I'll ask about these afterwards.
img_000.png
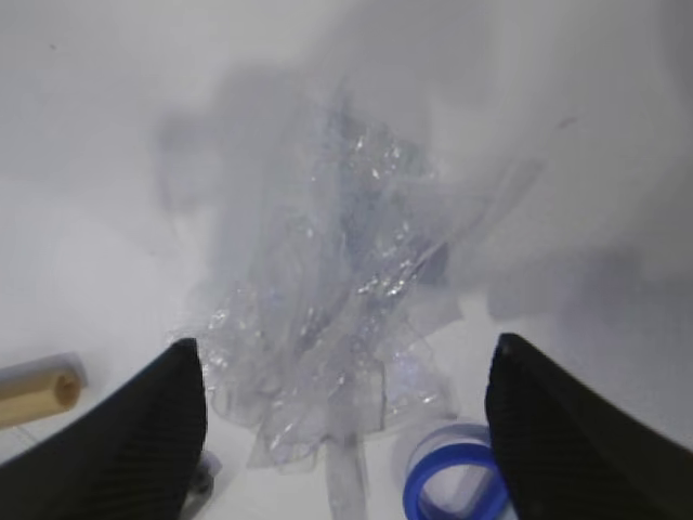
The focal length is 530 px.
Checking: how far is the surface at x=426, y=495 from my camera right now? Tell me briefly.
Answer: Roughly 15.9 centimeters.
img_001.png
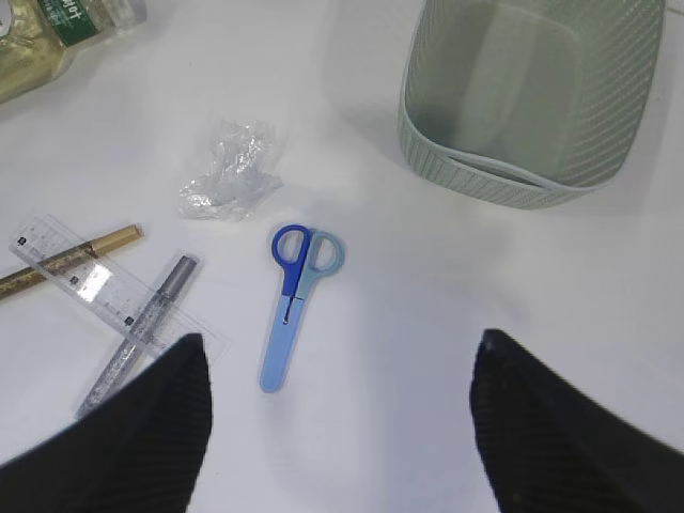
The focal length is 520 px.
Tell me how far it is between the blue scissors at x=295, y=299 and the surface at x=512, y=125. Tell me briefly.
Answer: It comes to 22.6 centimeters.
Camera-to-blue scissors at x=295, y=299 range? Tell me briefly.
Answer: About 38.8 centimeters from the camera.
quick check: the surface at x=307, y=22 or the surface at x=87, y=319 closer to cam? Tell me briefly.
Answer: The surface at x=87, y=319, I think.
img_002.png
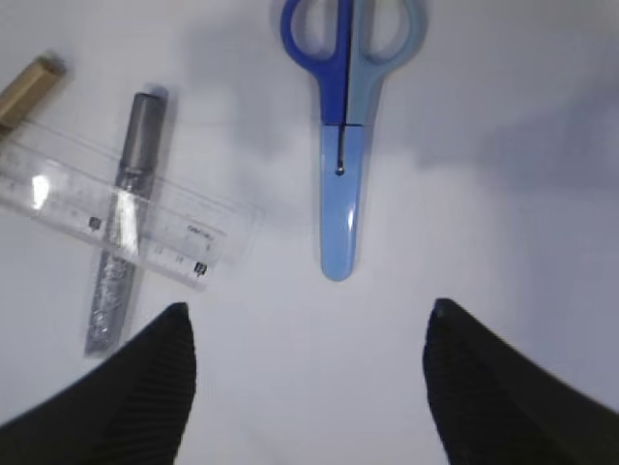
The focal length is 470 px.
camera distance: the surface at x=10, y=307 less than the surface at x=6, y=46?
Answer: no
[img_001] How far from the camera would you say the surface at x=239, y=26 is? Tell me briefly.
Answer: Roughly 45.2 centimeters.
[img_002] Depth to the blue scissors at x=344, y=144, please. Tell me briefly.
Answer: Roughly 19.4 centimeters from the viewpoint.
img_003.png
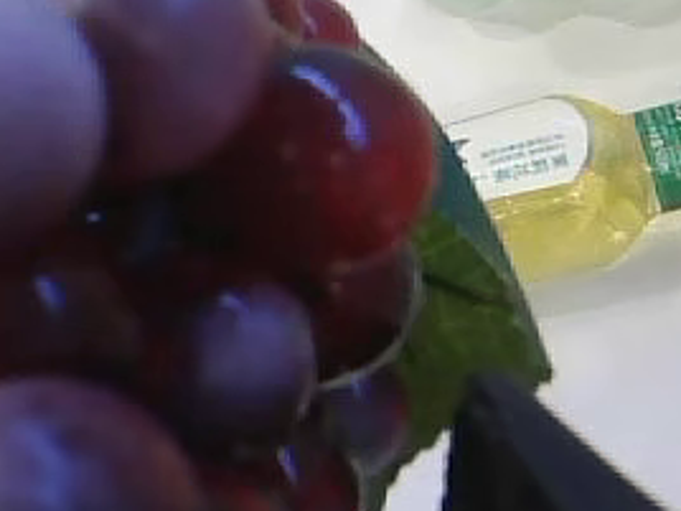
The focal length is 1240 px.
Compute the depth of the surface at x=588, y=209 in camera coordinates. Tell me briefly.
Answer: Somewhere near 50.2 centimeters.
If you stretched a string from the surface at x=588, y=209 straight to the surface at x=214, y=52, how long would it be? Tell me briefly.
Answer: About 42.7 centimeters, straight-line.
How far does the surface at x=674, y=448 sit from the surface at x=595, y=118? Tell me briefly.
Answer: My estimate is 12.7 centimeters.
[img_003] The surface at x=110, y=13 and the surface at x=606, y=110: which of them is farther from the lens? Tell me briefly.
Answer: That's the surface at x=606, y=110.
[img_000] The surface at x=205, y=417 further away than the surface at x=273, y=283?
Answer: no
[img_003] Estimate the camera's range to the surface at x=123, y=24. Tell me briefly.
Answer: Somewhere near 8.6 centimeters.
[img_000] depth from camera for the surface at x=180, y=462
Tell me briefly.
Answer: Depth: 10.3 centimeters.
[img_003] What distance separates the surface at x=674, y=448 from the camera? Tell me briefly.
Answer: About 48.6 centimeters from the camera.
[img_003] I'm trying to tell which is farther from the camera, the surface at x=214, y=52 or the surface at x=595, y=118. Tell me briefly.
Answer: The surface at x=595, y=118 is more distant.
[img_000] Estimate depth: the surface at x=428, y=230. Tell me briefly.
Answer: It's about 14.1 centimeters away.
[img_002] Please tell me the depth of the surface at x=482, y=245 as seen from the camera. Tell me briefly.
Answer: 20.3 centimeters, roughly.
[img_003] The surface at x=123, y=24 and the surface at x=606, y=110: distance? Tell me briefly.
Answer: My estimate is 44.0 centimeters.
